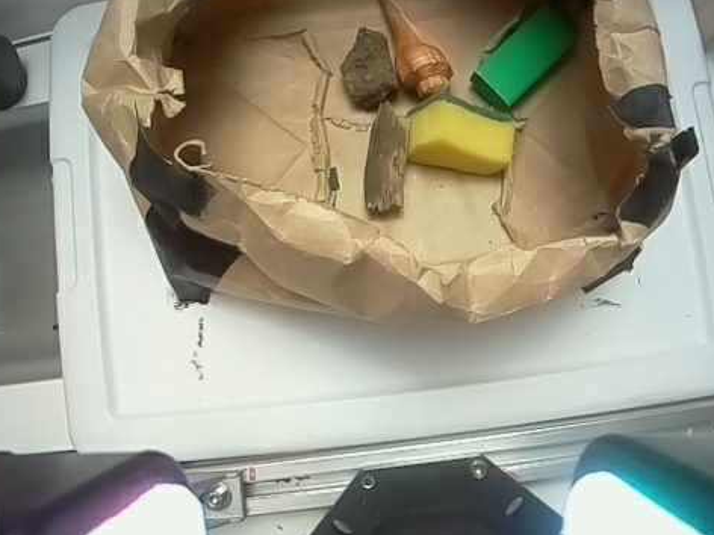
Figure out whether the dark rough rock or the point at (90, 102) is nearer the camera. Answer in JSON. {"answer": "point at (90, 102)"}
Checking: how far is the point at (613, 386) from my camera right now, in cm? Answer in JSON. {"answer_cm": 27.4}
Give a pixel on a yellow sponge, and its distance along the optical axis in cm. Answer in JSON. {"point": [460, 138], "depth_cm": 27.7}
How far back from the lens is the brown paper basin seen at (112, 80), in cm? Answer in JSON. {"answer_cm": 21.1}
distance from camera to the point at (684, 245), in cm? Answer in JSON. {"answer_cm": 28.6}
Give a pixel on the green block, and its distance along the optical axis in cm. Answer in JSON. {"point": [527, 56], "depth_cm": 29.0}
